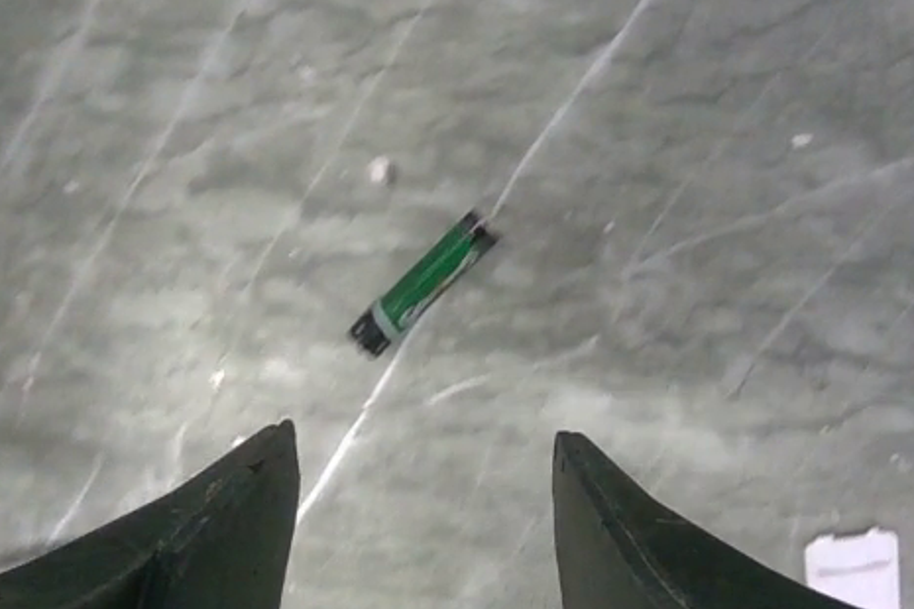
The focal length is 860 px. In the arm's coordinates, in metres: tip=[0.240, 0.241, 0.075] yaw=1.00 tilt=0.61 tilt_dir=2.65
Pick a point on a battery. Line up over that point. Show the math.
Battery: pixel (394, 311)
Where the gripper would land: (449, 347)
Error right in the picture ≈ -0.013 m
Error up in the picture ≈ 0.012 m
Picture right, in the arm's axes = (cos(yaw), sin(yaw)) = (cos(1.00), sin(1.00)) = (0.540, 0.841)
Picture up, in the arm's axes = (-sin(yaw), cos(yaw)) = (-0.841, 0.540)
Move = error right · picture right + error up · picture up = -0.013 · (0.540, 0.841) + 0.012 · (-0.841, 0.540) = (-0.017, -0.004) m
Goal = tip + move = (0.240, 0.241) + (-0.017, -0.004) = (0.223, 0.237) m
Length of the move = √((-0.017)² + (-0.004)²) = 0.017 m
Lined up before moving (within 0.02 m)? 0.017 < 0.02, so yes
